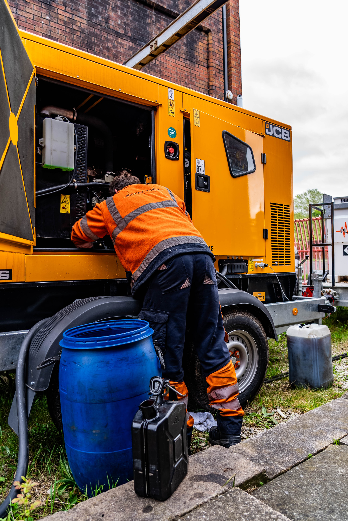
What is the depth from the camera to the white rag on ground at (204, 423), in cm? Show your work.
Edges: (188, 412), (216, 425)
Physical size across the line of sight ≈ 23.1 cm
Apparent size = sqrt((216 - 188)^2 + (425 - 412)^2) = 31 px
Focal length ≈ 370 px
Depth = focal length * physical size / apparent size = 370 * 23.1 / 31 = 275.7 cm
